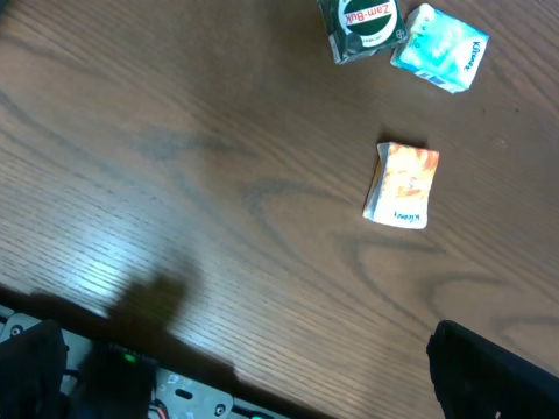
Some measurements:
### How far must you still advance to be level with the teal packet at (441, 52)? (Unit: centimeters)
29.6 cm

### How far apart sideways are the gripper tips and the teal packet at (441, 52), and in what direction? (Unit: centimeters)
right: 17.8 cm

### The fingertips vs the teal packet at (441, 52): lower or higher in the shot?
lower

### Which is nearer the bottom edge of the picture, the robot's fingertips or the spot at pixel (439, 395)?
the spot at pixel (439, 395)

